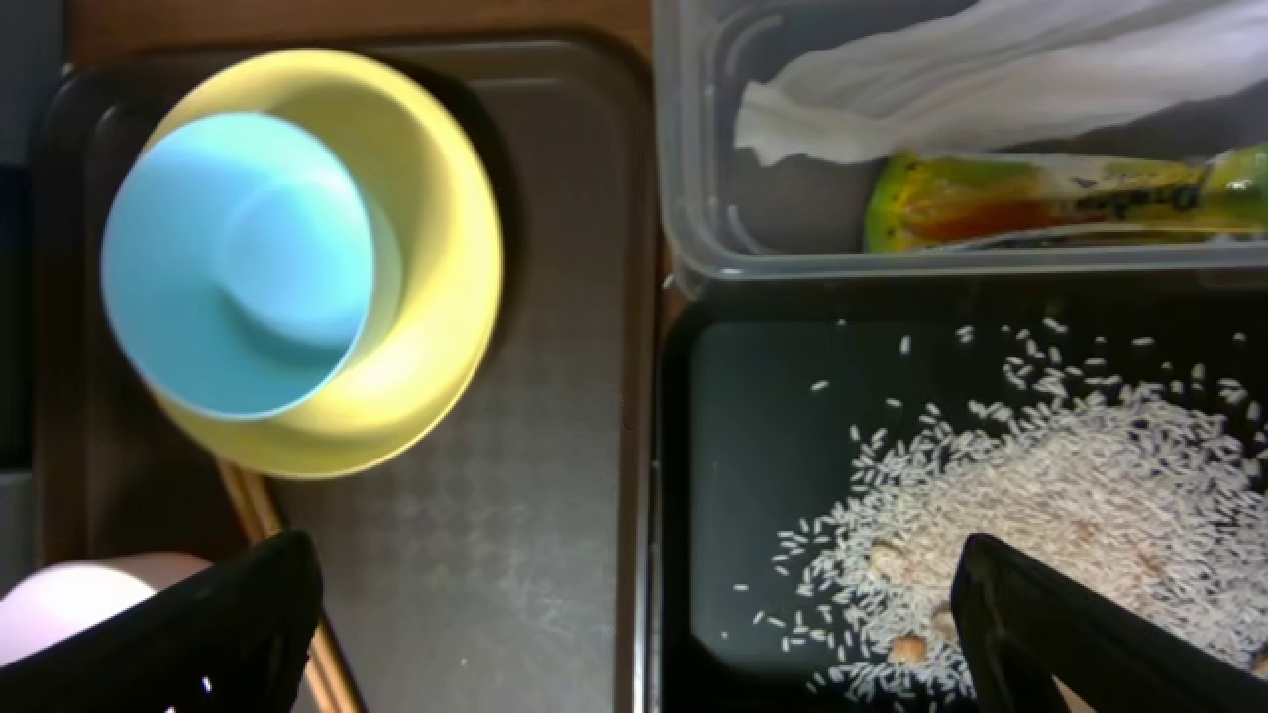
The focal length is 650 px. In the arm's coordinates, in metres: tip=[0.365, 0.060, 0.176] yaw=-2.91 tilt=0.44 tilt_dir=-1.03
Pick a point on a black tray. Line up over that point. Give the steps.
Black tray: at (755, 442)
Spot straight below the gripper: (689, 432)
Offset right in the image ≈ 0.028 m
Offset up in the image ≈ -0.004 m
Image right, in the arm's axes = (cos(yaw), sin(yaw)) = (cos(-2.91), sin(-2.91)) = (-0.973, -0.230)
Image up, in the arm's axes = (-sin(yaw), cos(yaw)) = (0.230, -0.973)
Move = offset right × image right + offset up × image up = 0.028 × (-0.973, -0.230) + (-0.004) × (0.230, -0.973) = (-0.028, -0.003) m
Target = tip + move = (0.365, 0.060) + (-0.028, -0.003) = (0.337, 0.057) m
Distance to move = √((-0.028)² + (-0.003)²) = 0.028 m
Already lined up (within 0.02 m)? 0.028 ≥ 0.02, so no
